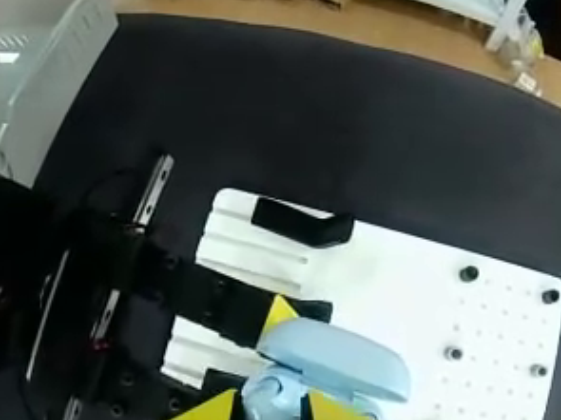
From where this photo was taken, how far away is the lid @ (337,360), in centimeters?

10.7 cm

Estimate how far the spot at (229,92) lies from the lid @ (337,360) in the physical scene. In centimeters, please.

28.4 cm

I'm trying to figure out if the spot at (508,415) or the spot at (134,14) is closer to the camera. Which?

the spot at (508,415)

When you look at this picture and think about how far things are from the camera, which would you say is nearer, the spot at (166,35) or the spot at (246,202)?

the spot at (246,202)

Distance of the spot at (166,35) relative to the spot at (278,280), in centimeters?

27.3 cm

